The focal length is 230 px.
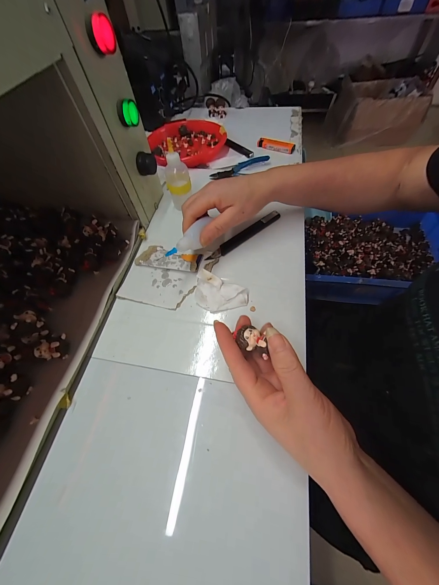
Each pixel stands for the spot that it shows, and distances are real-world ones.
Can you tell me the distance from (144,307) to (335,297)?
631mm

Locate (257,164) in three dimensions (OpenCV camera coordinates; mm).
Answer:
(76, -259, 460)

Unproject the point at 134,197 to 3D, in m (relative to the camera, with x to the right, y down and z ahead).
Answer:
(-0.125, -0.140, 0.334)

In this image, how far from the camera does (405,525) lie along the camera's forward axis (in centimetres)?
16.1

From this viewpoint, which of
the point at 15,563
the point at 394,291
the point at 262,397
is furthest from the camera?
the point at 394,291

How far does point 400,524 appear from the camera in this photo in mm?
160

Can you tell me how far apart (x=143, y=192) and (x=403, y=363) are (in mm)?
399

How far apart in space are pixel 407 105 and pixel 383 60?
0.755 meters

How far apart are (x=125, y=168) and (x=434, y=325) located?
15.07 inches

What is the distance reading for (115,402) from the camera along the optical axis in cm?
44.8

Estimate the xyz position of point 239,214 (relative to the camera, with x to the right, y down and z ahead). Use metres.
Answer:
(0.027, -0.102, 0.298)

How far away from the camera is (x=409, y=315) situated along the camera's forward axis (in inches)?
8.64

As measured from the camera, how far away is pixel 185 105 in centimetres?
60.3

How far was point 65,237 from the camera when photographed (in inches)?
13.29

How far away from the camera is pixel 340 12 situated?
1.314 meters

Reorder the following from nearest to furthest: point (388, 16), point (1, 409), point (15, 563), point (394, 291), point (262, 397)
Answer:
1. point (262, 397)
2. point (1, 409)
3. point (15, 563)
4. point (394, 291)
5. point (388, 16)

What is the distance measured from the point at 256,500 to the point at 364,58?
2857mm

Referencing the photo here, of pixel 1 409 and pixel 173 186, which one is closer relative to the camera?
pixel 1 409

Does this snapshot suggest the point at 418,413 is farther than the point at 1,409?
No

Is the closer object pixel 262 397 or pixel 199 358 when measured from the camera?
pixel 262 397

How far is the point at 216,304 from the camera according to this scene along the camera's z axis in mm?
295

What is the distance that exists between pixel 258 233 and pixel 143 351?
0.793 ft

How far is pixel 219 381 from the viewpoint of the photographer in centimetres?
25.1
